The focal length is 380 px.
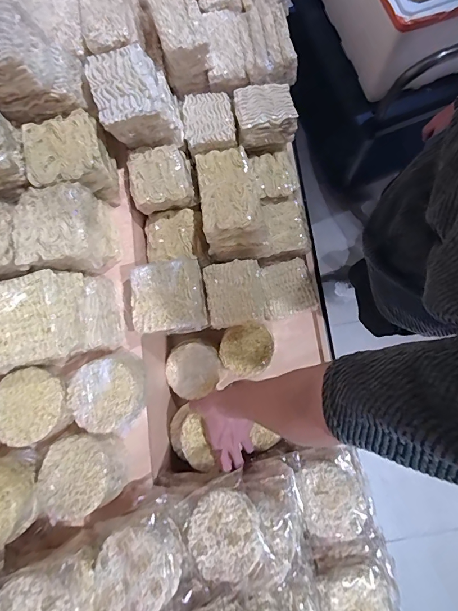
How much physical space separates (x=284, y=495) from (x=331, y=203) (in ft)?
3.91

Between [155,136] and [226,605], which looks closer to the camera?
[226,605]

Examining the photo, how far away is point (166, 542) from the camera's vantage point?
2.080 feet

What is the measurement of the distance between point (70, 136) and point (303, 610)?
82.1 cm

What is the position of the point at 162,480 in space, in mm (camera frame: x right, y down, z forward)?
(-107, 288, 755)

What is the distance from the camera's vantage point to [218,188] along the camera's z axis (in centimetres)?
71.5

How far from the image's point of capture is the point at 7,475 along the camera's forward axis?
66.7 centimetres

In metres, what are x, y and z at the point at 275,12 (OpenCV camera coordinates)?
(0.101, -0.657, 0.719)

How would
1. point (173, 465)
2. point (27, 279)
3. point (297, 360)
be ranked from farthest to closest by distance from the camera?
point (297, 360) → point (173, 465) → point (27, 279)

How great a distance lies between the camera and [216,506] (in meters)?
0.65

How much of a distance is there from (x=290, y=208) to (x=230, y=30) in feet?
1.37

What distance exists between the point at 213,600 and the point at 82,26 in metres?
0.95

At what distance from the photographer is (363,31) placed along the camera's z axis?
808mm

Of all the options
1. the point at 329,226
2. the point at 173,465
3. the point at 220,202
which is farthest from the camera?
the point at 329,226

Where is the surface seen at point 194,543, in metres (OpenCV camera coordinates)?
(-0.044, 0.339, 0.657)

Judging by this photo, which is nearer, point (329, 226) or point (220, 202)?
point (220, 202)

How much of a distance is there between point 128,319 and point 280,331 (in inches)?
13.82

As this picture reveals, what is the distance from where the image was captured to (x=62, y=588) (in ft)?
1.98

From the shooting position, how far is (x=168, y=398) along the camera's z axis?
0.87 metres

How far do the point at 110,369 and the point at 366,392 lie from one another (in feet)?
1.53

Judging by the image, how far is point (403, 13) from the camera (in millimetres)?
596

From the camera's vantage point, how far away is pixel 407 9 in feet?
1.94

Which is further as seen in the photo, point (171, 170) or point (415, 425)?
point (171, 170)
